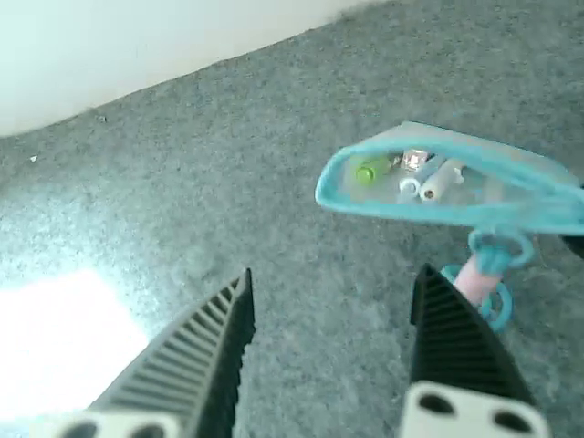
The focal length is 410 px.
Prompt: I want to know how far point (275, 143) is from the camera. I need it in inches. Roughly is fine.
Response: About 14 in.

Prompt: I want to know how far point (495, 305) is from the camera. I need it in inches. Roughly is fine.
Response: About 11 in.

Prompt: I want to know how far point (59, 41) is from the camera. I need it in inches. Roughly is fine.
Response: About 16 in.

Prompt: I want to know how far point (136, 264) is from the camera. I need it in inches. Roughly is fine.
Response: About 13 in.

Prompt: I want to know how far point (249, 26) is from the camera. I need it in inches. Roughly is fine.
Response: About 16 in.

Prompt: I want to know how far point (307, 363) is from the camera. I need it in inches. Roughly is fine.
Response: About 11 in.

Prompt: distance from camera to point (572, 23) in inches? Roughly is fine.
Response: About 13 in.

